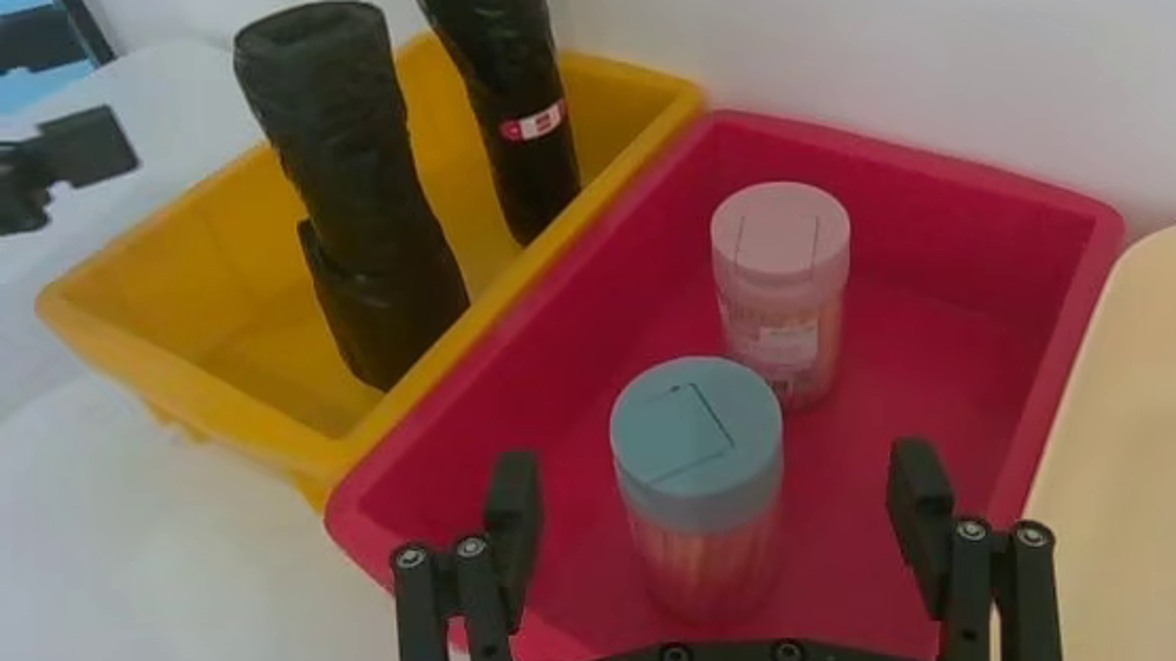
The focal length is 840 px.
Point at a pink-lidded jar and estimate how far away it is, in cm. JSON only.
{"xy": [778, 282], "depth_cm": 28.4}
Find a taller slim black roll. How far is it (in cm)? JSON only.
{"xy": [486, 49], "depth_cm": 33.9}
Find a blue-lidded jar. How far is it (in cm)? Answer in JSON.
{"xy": [698, 484], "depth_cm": 22.2}
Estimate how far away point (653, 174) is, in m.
0.349
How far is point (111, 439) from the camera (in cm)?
35.6
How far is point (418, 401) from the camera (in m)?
0.267
